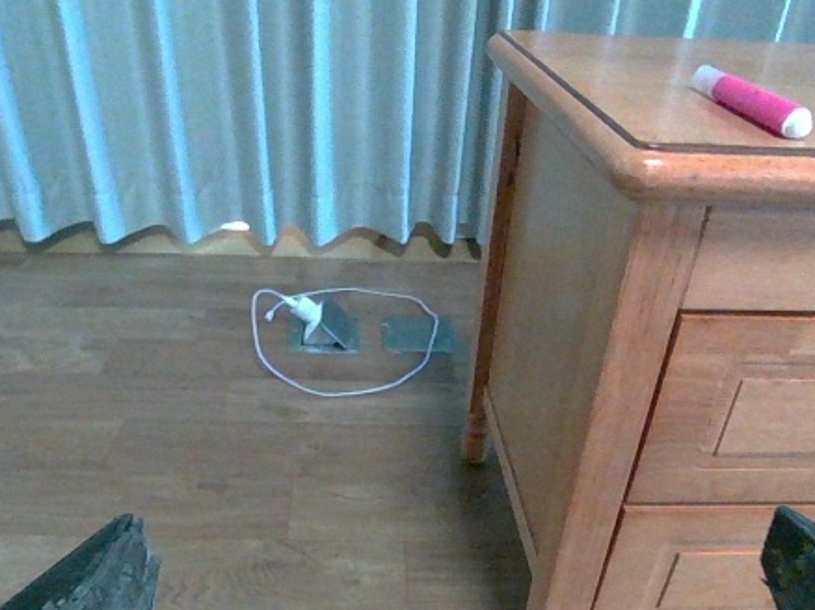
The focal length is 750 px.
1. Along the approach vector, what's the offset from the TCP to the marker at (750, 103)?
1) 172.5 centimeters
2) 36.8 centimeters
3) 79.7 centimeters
2) 36.8 centimeters
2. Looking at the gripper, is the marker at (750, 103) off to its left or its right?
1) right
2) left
1) right
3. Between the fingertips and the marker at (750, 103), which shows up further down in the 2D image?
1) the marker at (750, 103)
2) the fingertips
2) the fingertips
